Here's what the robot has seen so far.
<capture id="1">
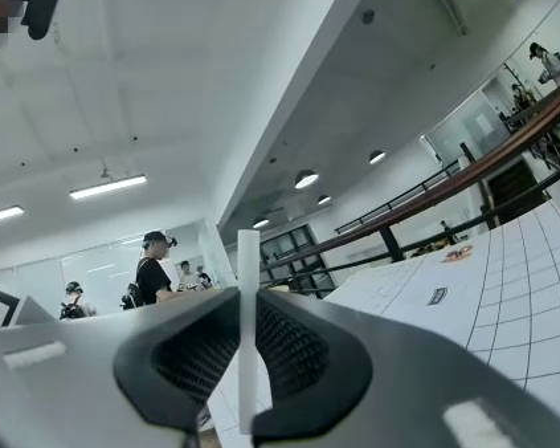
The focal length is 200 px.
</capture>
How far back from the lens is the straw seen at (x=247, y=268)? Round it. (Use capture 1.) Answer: From the look of it, the straw seen at (x=247, y=268) is 0.1 metres from the camera.
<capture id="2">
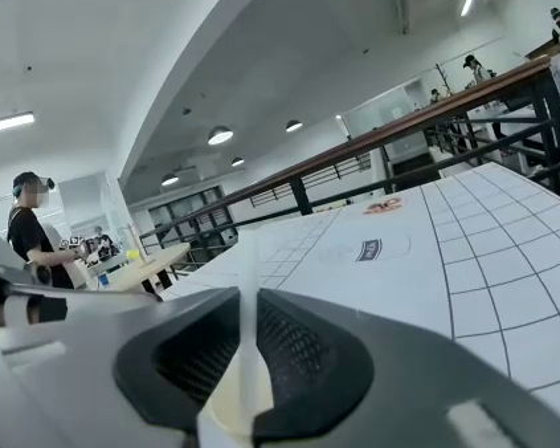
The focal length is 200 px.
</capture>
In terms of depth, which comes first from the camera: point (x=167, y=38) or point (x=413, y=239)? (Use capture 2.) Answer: Looking at point (x=167, y=38) and point (x=413, y=239), what sits nearer the lens is point (x=413, y=239).
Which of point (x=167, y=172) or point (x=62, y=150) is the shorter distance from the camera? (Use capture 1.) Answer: In the comparison between point (x=167, y=172) and point (x=62, y=150), the closer to the camera is point (x=62, y=150).
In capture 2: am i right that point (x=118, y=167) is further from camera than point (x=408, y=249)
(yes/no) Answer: Yes
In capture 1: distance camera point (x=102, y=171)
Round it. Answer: The range from the camera to point (x=102, y=171) is 2.4 metres.
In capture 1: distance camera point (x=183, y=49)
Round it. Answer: From where the picture was taken, point (x=183, y=49) is about 1.5 metres away.
